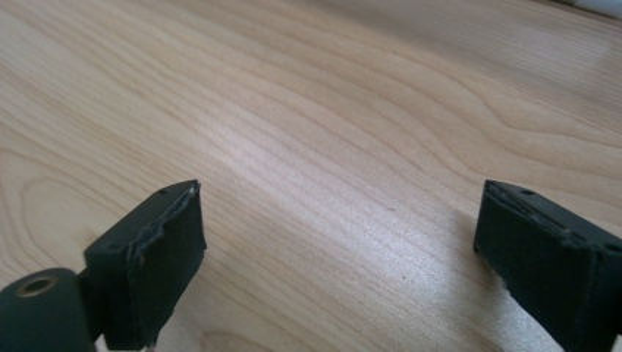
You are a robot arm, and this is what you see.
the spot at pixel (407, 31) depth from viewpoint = 14.8 cm.
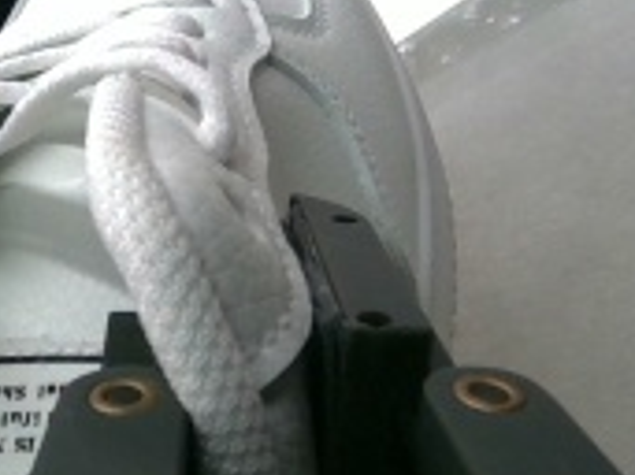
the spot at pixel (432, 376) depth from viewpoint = 7.8 cm.
